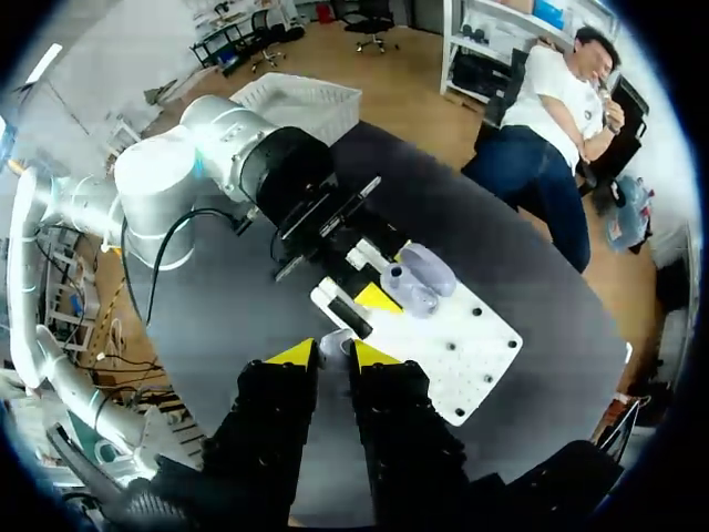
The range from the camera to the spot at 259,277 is 36.6 centimetres.
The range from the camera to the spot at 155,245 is 22.4 centimetres.
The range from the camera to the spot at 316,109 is 49.0 centimetres.
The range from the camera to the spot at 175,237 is 23.4 centimetres.
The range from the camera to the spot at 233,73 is 229.3 centimetres.
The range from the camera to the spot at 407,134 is 135.1 centimetres.
